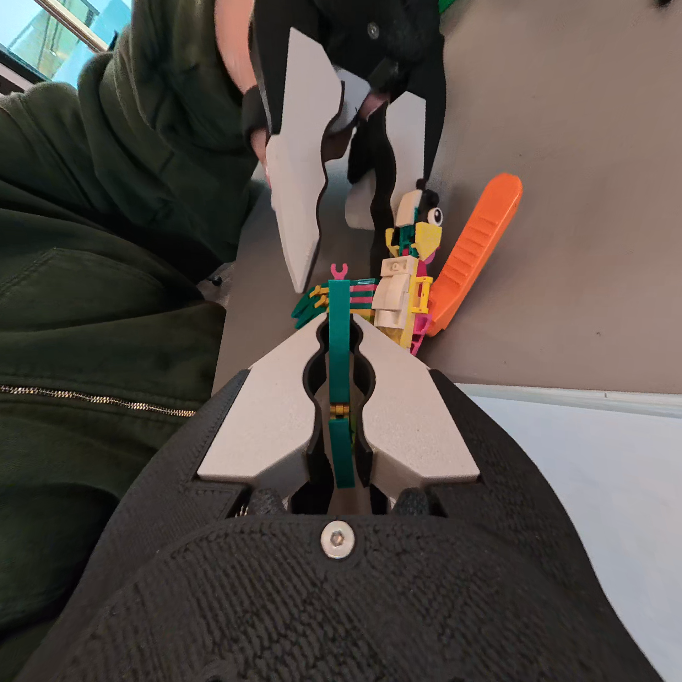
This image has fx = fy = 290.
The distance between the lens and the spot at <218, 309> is thirteen inches.
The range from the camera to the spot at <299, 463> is three inches.
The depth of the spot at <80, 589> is two inches.
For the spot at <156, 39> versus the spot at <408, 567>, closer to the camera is the spot at <408, 567>.
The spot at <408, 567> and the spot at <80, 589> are two inches apart.
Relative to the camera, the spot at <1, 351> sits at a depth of eight inches.
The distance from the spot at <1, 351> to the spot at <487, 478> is twelve inches.
